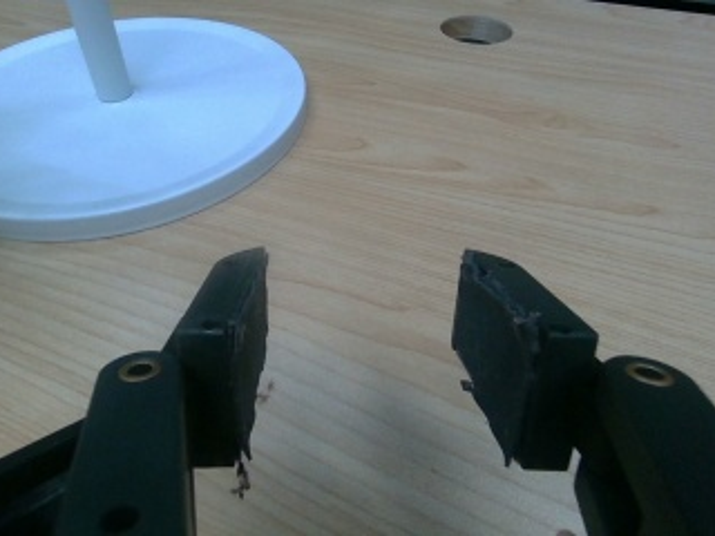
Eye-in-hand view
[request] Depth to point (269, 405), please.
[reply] I'd say 151 mm.
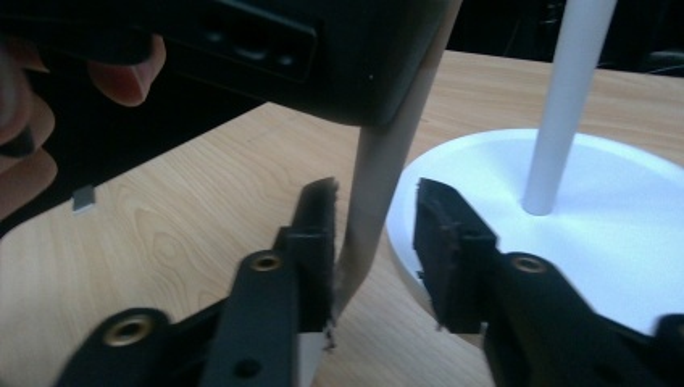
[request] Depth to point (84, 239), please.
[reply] I'd say 323 mm.
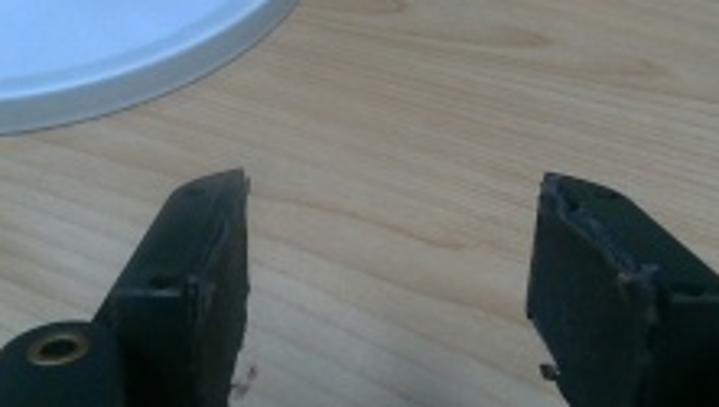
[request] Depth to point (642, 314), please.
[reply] I'd say 74 mm.
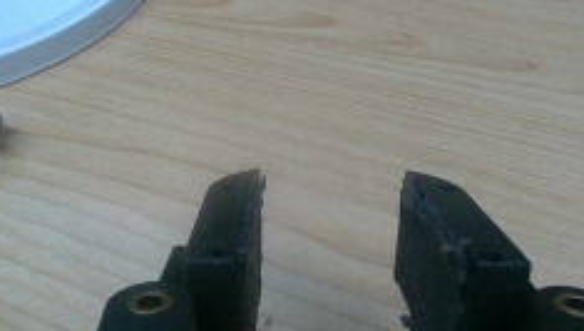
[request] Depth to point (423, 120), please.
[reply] I'd say 198 mm.
